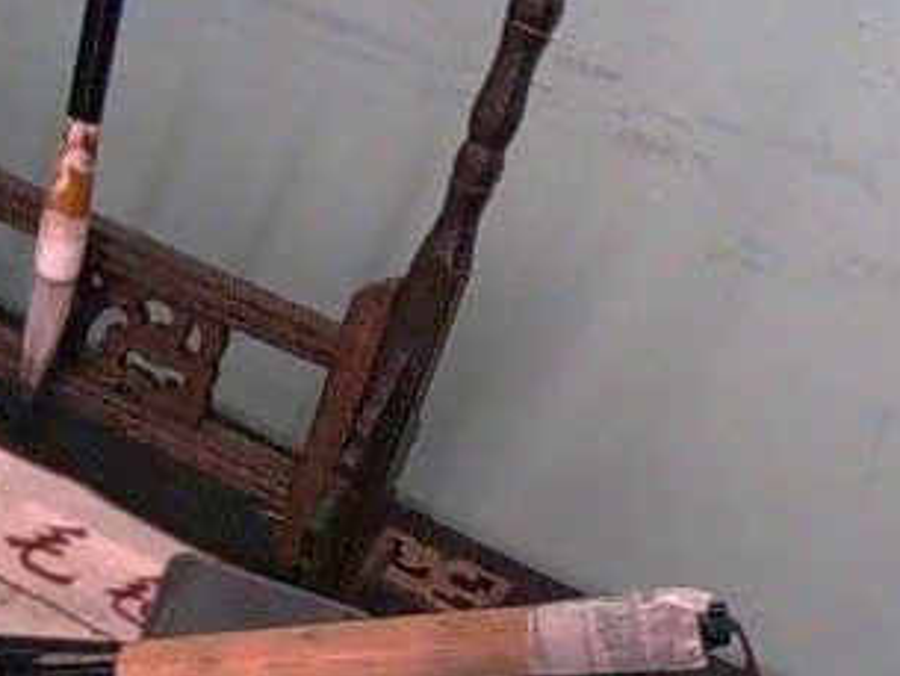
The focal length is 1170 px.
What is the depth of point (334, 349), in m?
0.314
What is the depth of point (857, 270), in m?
0.389
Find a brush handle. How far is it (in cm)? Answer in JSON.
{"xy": [656, 627], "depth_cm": 20.8}
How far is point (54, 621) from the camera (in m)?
0.333
